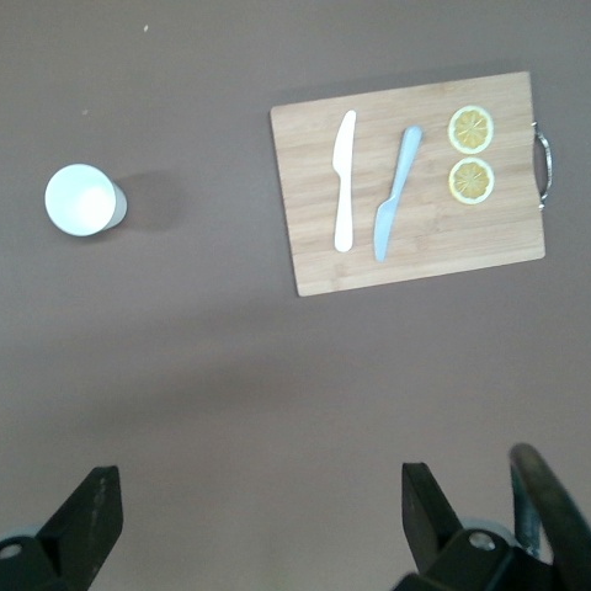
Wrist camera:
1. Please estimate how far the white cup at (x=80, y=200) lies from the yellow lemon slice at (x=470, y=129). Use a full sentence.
As the crow flies, the white cup at (x=80, y=200) to the yellow lemon slice at (x=470, y=129) is 474 millimeters.
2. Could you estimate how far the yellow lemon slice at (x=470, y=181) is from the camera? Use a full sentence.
The yellow lemon slice at (x=470, y=181) sits 602 millimeters from the camera.
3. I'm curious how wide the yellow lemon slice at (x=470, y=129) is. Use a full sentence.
The yellow lemon slice at (x=470, y=129) is approximately 57 millimeters in width.
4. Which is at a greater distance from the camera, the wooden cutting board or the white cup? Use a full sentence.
Depth comparison of the wooden cutting board and the white cup: the farther is the wooden cutting board.
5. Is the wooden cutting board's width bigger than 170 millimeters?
yes
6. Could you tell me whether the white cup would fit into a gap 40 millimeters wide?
no
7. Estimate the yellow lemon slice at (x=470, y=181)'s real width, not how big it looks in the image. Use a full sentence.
The physical width of the yellow lemon slice at (x=470, y=181) comes out to 59 millimeters.
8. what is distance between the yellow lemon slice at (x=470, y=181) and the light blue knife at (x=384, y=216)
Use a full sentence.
The direct distance between the yellow lemon slice at (x=470, y=181) and the light blue knife at (x=384, y=216) works out to 119 millimeters.
